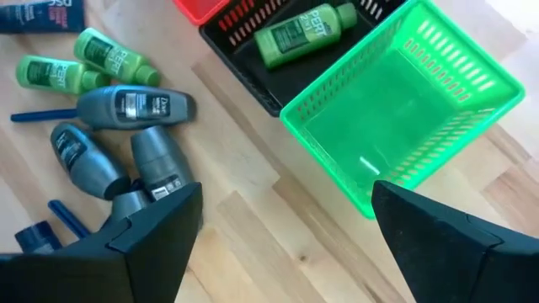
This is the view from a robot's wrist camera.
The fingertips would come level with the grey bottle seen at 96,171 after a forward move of 14.2 cm.
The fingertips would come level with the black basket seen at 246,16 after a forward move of 20.1 cm.
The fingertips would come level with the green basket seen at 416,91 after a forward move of 17.1 cm.
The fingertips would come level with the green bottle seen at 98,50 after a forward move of 20.9 cm.
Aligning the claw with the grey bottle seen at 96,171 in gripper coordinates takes 17.5 cm left and 5.5 cm down.
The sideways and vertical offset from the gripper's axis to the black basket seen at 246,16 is 3.2 cm left and 8.4 cm up.
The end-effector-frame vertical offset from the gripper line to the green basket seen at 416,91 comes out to 1.7 cm up.
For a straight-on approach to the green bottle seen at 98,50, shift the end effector 19.0 cm left and 5.3 cm up.
